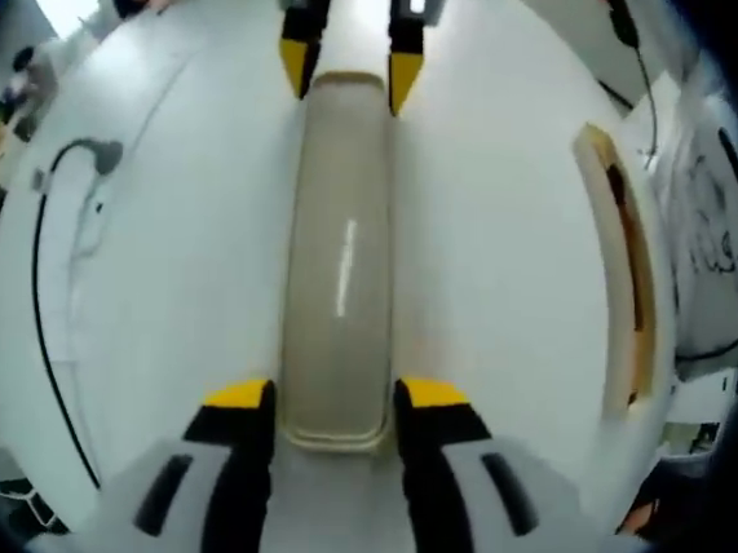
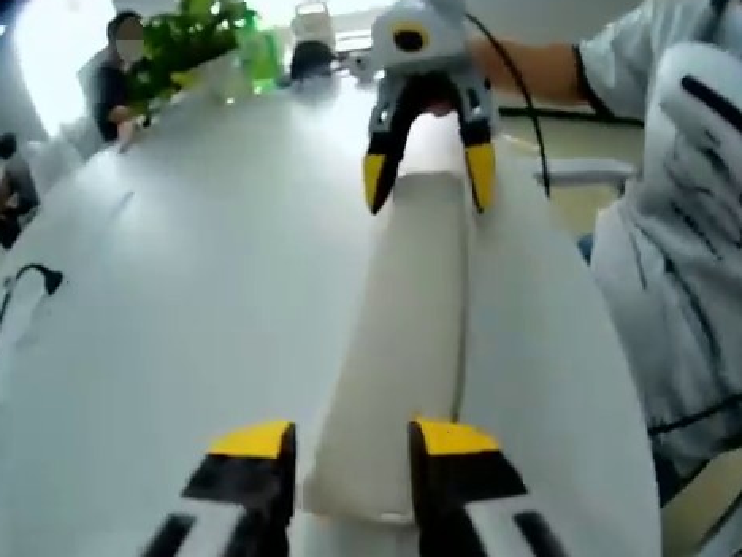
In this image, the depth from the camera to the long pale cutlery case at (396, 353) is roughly 166 millimeters.
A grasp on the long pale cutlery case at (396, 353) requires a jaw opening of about 61 millimeters.
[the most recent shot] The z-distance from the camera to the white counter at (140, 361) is 214 millimeters.
